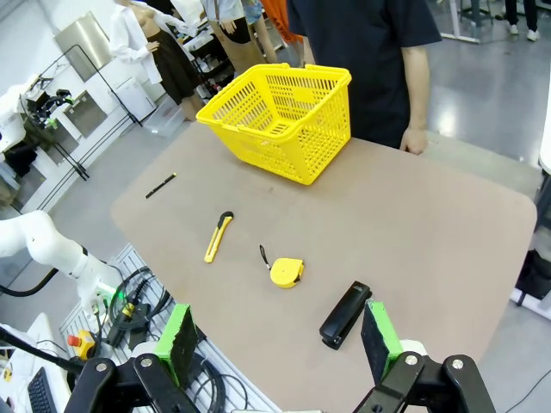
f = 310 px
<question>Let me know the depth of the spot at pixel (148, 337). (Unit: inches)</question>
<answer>32 inches.</answer>
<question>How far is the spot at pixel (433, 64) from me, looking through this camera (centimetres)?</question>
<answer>242 centimetres.</answer>
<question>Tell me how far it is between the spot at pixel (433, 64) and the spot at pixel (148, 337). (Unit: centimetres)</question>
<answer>301 centimetres.</answer>
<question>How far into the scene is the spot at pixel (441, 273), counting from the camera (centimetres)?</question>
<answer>49 centimetres.</answer>
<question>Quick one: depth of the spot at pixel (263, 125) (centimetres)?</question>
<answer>93 centimetres.</answer>
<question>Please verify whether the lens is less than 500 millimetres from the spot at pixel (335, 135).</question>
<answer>No.</answer>
